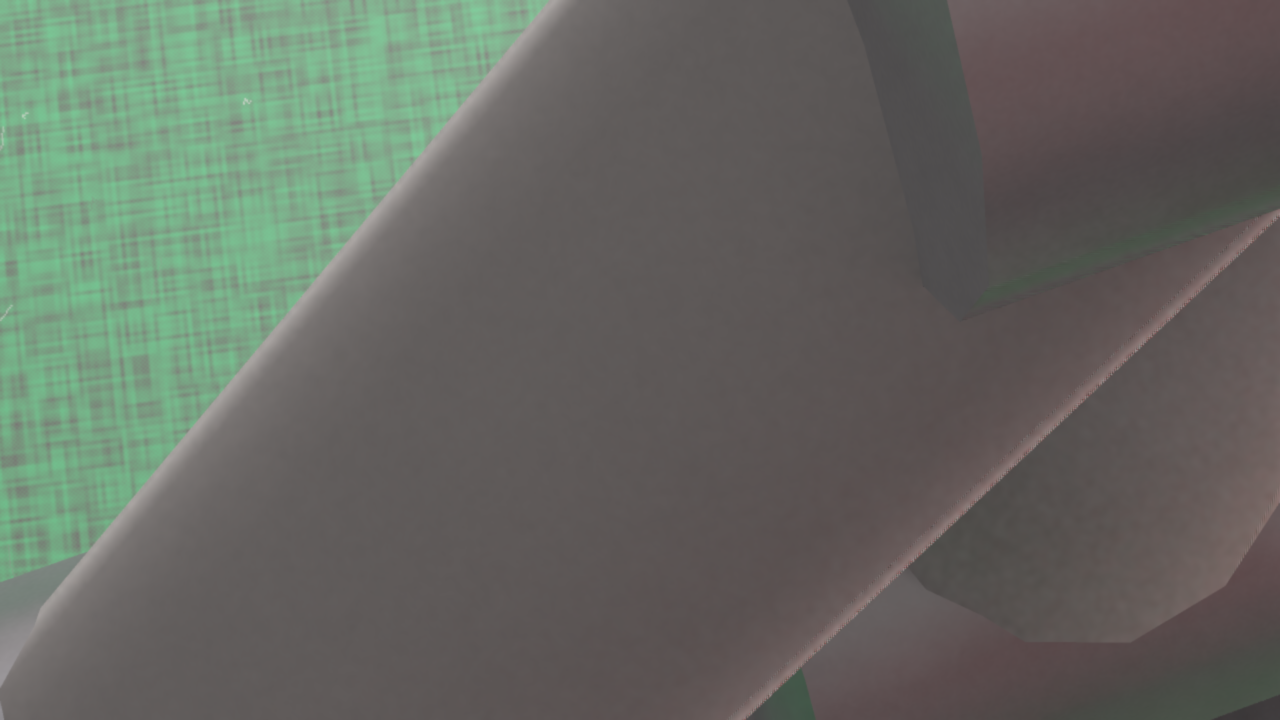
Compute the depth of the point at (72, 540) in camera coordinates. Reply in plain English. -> Roughly 0.839 m.
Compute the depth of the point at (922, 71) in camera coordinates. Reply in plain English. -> Roughly 0.433 m.
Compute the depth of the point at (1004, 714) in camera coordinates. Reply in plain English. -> Roughly 0.703 m.
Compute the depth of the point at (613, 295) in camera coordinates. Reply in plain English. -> Roughly 0.489 m.
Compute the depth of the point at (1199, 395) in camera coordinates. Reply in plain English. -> Roughly 0.571 m.
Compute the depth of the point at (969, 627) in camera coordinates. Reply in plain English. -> Roughly 0.693 m.
